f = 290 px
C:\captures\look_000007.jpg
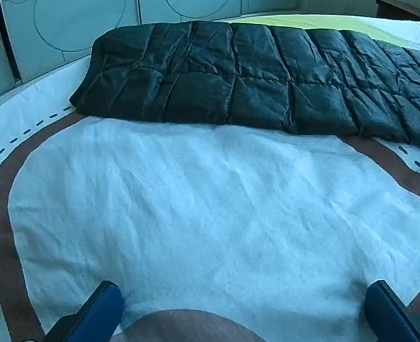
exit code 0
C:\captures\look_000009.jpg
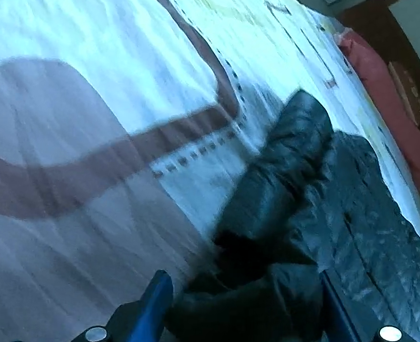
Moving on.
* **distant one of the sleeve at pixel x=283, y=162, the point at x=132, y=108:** The sleeve at pixel x=283, y=162
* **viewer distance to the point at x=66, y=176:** 0.124 m
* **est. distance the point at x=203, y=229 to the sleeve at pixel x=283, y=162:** 0.079 m
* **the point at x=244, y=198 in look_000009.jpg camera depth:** 0.173 m
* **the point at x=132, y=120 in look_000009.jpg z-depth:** 0.166 m
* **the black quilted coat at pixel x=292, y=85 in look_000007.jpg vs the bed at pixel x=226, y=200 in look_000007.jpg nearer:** The bed
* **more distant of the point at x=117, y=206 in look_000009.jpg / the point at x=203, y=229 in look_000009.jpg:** The point at x=203, y=229 in look_000009.jpg
